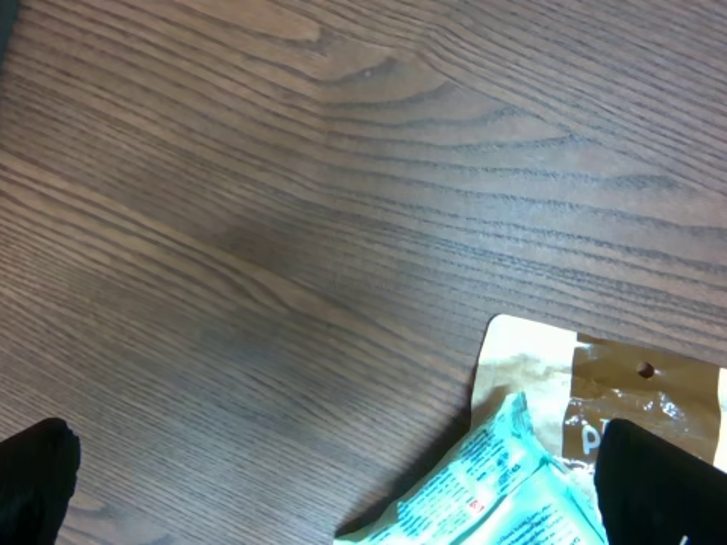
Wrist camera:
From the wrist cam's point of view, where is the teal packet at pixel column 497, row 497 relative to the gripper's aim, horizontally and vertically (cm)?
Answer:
right: 7.8, down: 11.7
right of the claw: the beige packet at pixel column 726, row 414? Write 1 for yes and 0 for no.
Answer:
1
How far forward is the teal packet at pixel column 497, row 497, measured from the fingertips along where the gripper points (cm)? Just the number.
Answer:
8.5
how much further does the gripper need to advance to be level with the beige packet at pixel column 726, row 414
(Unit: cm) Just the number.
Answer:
11.3
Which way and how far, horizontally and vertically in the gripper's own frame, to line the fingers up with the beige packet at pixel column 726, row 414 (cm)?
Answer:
right: 19.5, down: 9.4
